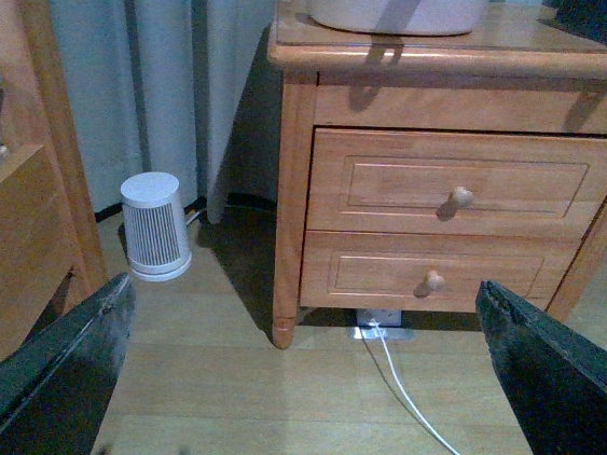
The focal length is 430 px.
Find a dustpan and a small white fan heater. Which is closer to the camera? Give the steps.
Dustpan: at (397, 1), depth ≈ 45.5 cm
Small white fan heater: at (156, 224), depth ≈ 80.8 cm
Depths: 45.5 < 80.8
Answer: dustpan
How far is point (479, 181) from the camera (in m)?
0.529
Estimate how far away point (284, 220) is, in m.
0.560
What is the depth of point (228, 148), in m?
0.852
